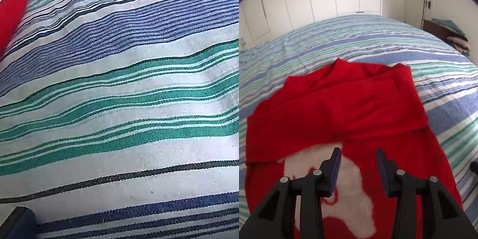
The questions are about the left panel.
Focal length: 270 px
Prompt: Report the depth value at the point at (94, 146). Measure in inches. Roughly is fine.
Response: 4 inches, roughly.

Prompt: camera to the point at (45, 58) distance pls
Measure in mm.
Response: The point at (45, 58) sits about 173 millimeters away.

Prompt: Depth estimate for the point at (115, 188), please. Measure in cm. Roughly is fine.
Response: Estimated at 10 centimeters.

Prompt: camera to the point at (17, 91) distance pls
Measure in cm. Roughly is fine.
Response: Maybe 16 centimeters.

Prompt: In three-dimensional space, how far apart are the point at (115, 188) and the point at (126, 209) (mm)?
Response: It's about 9 millimeters.

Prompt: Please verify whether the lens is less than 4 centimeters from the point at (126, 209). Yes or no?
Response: No.

